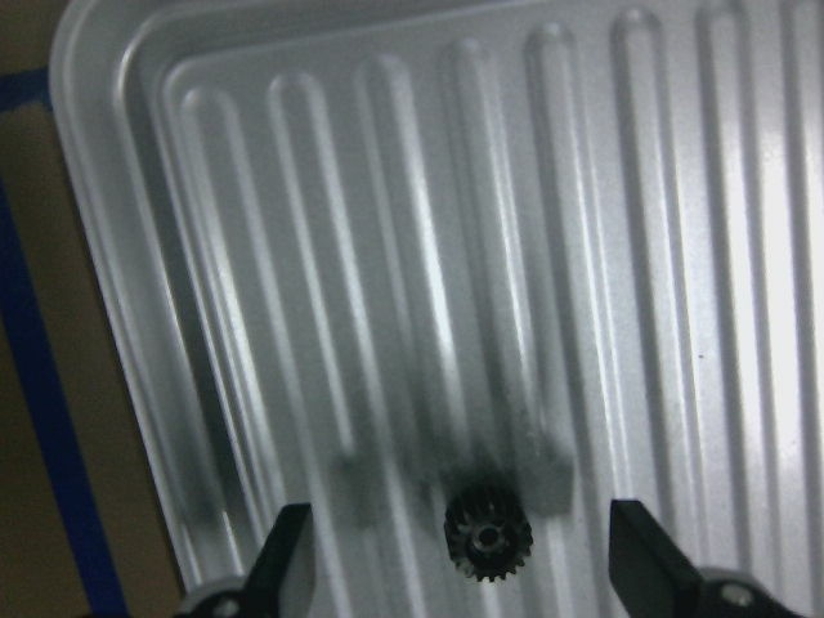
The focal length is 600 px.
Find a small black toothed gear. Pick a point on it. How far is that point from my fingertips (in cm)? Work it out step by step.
Where the fingertips would meet: pixel (458, 526), depth ≈ 16.0 cm
Small black toothed gear: pixel (487, 528), depth ≈ 15.2 cm
Forward = object depth - fingertip depth = 15.2 - 16.0 = -0.8 cm
Right of the fingertips ≈ 0.7 cm
Down from the fingertips ≈ -0.3 cm
Straight-line distance = √(forward² + right² + down²) = √((-0.8)² + 0.7² + (-0.3)²) = 1.1 cm
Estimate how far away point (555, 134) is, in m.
0.142
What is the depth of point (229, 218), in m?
0.143
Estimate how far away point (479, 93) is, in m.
0.140
